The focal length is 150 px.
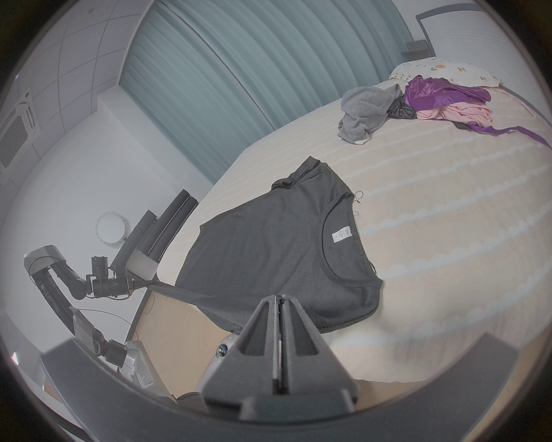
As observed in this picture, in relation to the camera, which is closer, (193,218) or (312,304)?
(312,304)

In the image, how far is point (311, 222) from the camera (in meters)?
0.278

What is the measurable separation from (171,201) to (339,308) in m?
2.664

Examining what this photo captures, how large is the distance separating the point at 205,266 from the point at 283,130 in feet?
3.657

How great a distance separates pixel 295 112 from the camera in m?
1.335

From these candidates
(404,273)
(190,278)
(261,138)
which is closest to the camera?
(404,273)

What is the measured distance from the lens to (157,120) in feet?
5.528

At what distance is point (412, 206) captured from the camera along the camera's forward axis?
0.592 feet

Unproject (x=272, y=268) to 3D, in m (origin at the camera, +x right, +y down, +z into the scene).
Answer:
(-0.006, 0.085, 0.259)

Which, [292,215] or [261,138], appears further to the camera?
[261,138]

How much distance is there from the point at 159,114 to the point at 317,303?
114.05 inches

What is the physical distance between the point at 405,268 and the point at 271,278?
200 millimetres

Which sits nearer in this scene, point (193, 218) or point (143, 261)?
point (193, 218)

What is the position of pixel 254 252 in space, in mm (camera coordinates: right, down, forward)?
(-46, 69, 318)

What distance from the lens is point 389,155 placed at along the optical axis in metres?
0.271

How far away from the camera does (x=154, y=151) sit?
1.822 m

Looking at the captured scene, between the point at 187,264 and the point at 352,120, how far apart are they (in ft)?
2.366

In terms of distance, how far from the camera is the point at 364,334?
0.127m

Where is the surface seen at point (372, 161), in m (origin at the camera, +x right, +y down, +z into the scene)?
(0.225, -0.139, 0.295)

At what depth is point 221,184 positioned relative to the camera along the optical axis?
3.387 ft

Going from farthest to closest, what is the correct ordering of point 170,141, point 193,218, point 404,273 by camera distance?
point 170,141
point 193,218
point 404,273

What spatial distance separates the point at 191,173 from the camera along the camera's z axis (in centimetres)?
233.8

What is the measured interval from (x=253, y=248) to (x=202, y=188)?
2595 millimetres
